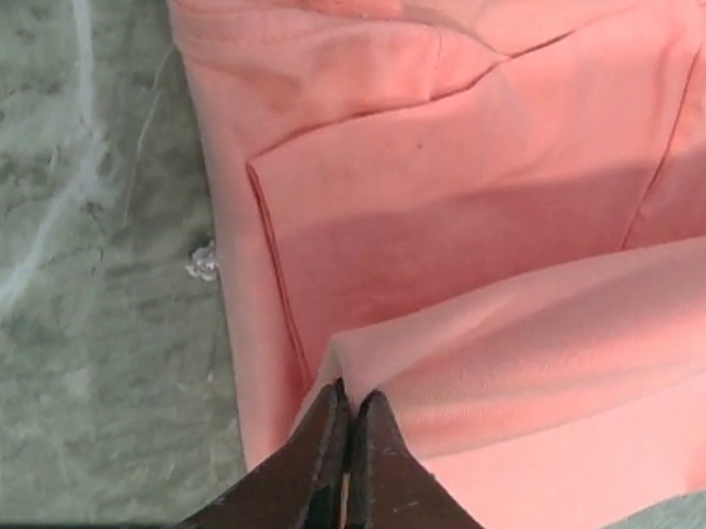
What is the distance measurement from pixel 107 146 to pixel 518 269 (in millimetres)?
151

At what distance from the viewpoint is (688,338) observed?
18.3 cm

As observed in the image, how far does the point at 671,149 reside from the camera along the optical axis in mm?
287

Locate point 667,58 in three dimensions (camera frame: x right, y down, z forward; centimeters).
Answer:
(11.6, -7.6, 26.7)

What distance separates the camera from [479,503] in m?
0.286

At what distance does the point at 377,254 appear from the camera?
23.1cm

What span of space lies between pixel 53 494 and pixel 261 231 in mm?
98

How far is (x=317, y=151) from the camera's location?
20.5 cm

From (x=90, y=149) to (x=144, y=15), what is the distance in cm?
3.4

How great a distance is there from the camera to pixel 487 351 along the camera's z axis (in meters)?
0.160

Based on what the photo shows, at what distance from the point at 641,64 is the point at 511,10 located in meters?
0.066

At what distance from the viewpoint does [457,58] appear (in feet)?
0.719

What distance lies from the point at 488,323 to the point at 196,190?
0.089 meters

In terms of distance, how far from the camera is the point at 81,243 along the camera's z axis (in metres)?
0.189

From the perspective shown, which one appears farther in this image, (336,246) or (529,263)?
(529,263)

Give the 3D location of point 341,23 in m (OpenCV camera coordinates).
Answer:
(-0.003, -0.061, 0.190)

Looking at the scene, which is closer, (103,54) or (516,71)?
(103,54)

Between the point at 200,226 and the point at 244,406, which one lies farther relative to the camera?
the point at 244,406

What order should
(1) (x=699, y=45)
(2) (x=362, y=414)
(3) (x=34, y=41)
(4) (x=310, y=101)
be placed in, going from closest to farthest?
(2) (x=362, y=414)
(3) (x=34, y=41)
(4) (x=310, y=101)
(1) (x=699, y=45)

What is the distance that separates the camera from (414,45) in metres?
0.204

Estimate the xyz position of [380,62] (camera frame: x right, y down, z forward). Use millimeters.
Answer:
(8, -54, 202)

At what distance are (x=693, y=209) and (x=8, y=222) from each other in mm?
263

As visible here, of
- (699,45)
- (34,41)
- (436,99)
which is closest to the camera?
(34,41)
